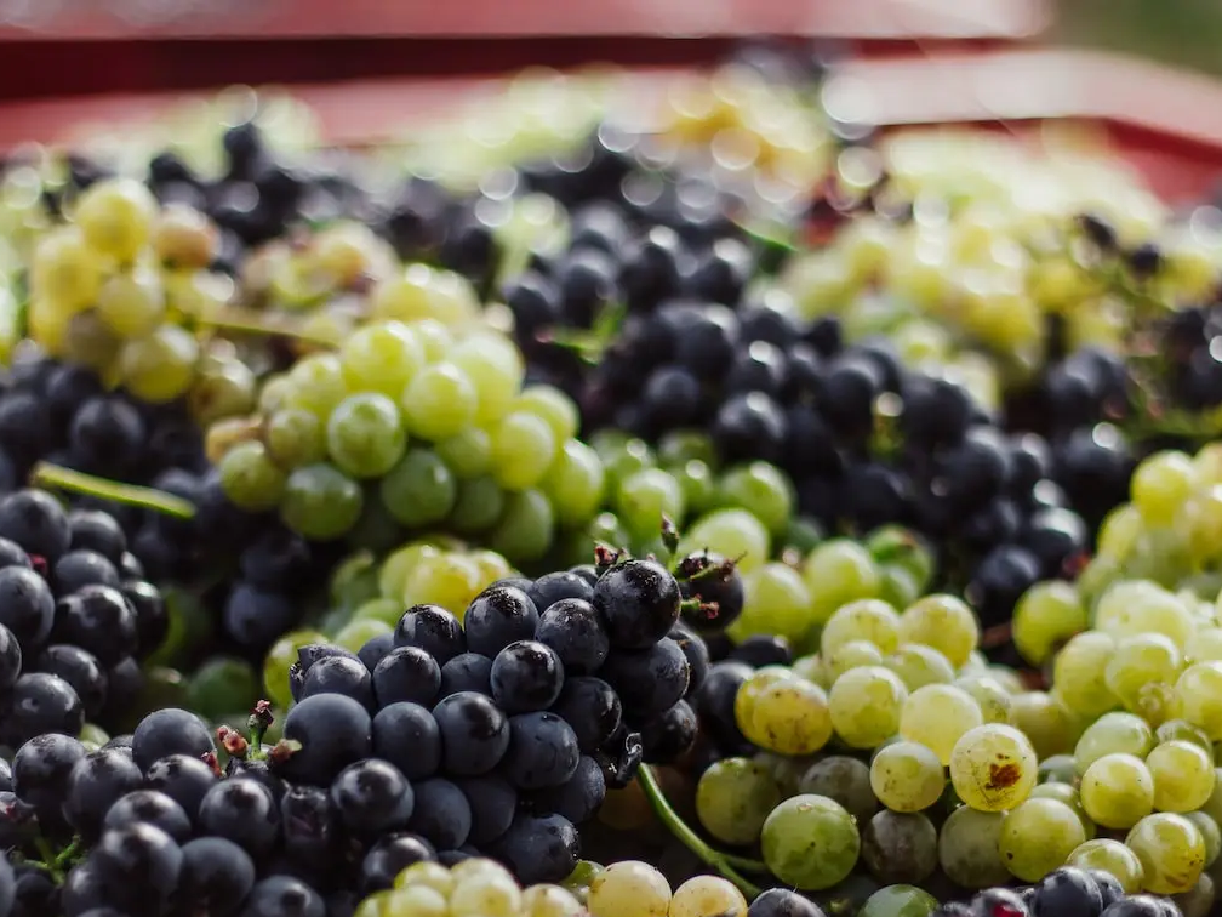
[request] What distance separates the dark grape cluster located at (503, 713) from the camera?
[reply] 37.6 centimeters.
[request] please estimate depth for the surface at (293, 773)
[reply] 36.8 centimeters.
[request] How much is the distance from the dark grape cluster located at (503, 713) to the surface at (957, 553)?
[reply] 16.2 centimeters.
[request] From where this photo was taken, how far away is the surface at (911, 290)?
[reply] 57.5 centimeters.
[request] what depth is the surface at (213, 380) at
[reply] 49.1 centimeters.
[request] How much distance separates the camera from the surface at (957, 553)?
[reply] 51.0 centimeters.
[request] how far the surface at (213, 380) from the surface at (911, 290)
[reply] 17.4 centimeters.
